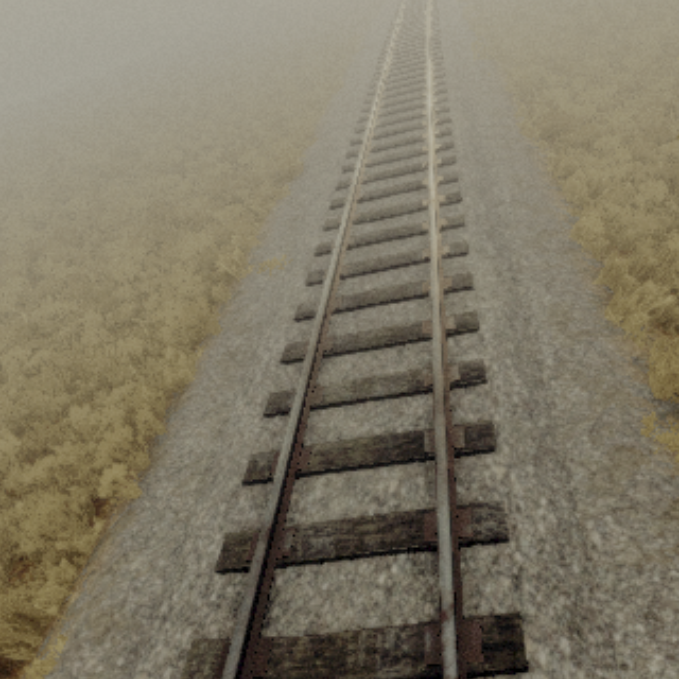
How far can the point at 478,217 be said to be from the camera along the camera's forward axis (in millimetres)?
10976

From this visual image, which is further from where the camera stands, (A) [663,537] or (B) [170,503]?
(B) [170,503]

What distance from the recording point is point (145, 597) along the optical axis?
19.9 feet

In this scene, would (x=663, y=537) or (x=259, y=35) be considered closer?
(x=663, y=537)

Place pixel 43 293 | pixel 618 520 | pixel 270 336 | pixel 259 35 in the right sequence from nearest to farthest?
1. pixel 618 520
2. pixel 270 336
3. pixel 43 293
4. pixel 259 35

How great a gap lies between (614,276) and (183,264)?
8.90 m

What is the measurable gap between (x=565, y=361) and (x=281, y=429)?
3.18m

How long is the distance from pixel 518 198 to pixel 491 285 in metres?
3.31

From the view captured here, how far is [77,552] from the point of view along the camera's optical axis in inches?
289

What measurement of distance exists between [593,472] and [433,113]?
13.1m

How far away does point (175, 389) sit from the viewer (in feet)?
30.3

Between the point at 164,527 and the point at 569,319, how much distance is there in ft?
16.8

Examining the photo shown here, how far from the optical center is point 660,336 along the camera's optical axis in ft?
26.2

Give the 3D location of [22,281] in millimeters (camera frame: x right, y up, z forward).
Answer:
(-6869, 1267, 14843)

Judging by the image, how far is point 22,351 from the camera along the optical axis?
11.6 m

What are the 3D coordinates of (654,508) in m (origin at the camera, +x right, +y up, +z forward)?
(2.53, -1.35, 5.40)

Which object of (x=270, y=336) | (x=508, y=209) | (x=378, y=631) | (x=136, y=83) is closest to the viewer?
(x=378, y=631)

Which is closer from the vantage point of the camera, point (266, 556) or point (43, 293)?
point (266, 556)

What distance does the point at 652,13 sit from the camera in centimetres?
2212

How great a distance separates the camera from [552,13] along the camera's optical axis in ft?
87.9

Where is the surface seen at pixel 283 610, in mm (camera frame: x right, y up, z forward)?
(-441, -2131, 5340)

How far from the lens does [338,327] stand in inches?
355
